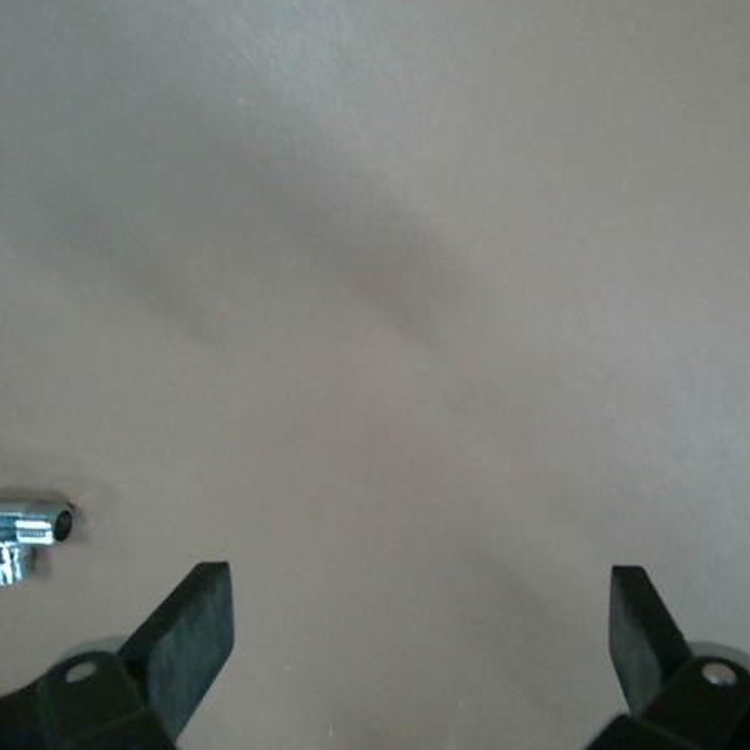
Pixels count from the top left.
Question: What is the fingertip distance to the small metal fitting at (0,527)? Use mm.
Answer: 235 mm.

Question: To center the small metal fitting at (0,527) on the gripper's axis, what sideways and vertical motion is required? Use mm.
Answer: 199 mm left, 26 mm down.

